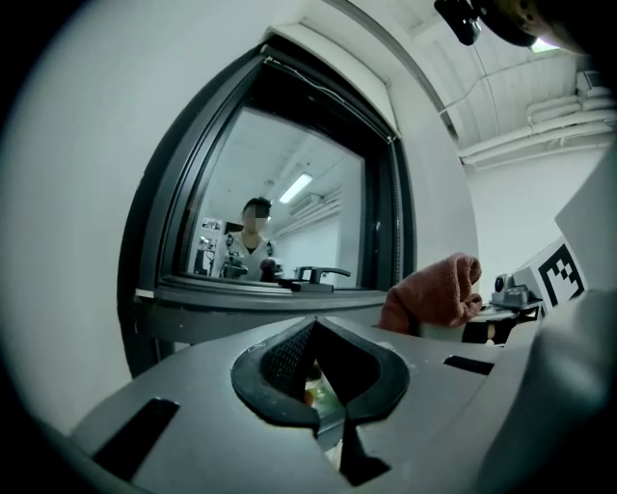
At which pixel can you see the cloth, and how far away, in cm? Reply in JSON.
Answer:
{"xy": [435, 293], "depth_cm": 9.8}

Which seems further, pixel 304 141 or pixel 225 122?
pixel 304 141

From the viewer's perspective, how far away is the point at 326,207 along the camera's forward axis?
3212mm

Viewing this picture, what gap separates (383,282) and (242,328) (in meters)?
0.508

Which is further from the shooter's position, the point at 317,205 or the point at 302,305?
the point at 317,205

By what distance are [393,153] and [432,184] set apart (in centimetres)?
24.3

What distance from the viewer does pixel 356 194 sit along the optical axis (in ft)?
2.522

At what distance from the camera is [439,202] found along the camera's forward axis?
1.447 feet

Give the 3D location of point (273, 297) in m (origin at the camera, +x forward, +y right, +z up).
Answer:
(0.289, -0.082, -0.106)

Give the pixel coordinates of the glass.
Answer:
(280, 217)

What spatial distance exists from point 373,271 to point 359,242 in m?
0.168

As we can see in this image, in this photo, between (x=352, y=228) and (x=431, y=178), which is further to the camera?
(x=352, y=228)

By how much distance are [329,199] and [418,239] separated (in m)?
2.793

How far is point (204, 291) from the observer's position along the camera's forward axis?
0.742 ft

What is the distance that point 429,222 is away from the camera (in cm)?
47.2

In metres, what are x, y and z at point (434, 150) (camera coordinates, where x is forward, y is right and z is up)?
(0.453, 0.527, 0.415)

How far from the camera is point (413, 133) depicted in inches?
21.23

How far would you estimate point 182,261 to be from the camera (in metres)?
0.315

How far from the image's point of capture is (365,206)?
0.681 metres
